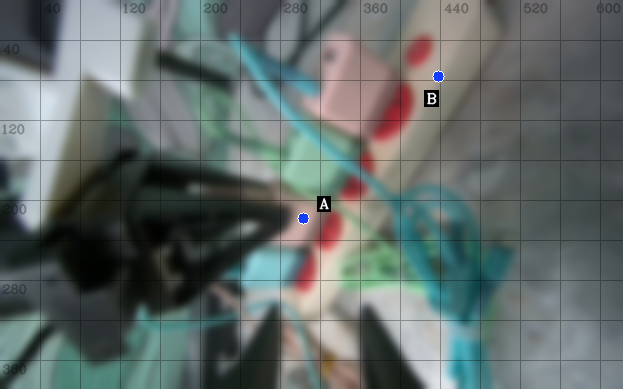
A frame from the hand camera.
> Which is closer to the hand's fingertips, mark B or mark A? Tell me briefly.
closer: mark A
